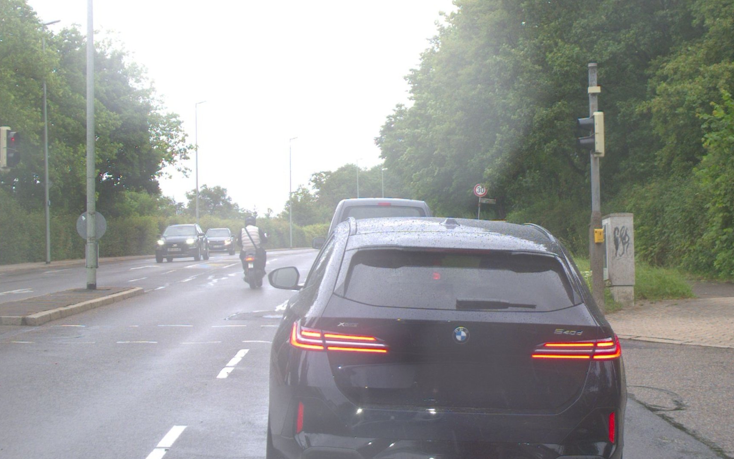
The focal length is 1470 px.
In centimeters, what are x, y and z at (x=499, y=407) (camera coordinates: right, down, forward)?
(61, 81, 671)

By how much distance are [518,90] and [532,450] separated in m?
38.6

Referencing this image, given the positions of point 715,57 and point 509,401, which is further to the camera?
point 715,57

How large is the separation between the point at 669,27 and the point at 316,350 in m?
34.5

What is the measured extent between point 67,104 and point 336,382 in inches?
2516

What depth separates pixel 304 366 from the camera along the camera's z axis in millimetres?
6779

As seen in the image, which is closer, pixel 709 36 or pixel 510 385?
pixel 510 385

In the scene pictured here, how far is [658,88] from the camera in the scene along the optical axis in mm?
38980

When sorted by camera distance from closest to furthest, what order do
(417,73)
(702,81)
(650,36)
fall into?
1. (702,81)
2. (650,36)
3. (417,73)

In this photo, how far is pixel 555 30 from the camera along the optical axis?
1789 inches

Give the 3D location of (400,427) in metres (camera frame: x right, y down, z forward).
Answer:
(0.15, 0.90, 6.71)

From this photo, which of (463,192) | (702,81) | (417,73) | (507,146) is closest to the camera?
(702,81)

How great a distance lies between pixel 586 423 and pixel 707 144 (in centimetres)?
2999

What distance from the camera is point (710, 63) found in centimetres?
3492

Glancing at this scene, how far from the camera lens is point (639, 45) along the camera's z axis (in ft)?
126

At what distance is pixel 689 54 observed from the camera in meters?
37.8

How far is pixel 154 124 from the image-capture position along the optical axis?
261 ft

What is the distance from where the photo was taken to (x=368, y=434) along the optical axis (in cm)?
671

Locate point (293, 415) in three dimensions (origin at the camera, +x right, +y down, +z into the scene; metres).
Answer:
(-0.34, 0.85, 6.73)

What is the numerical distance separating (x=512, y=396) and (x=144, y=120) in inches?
2878

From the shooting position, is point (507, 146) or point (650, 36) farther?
point (507, 146)

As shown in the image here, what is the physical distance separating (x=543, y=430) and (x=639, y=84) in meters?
33.8

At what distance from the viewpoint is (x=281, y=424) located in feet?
22.0
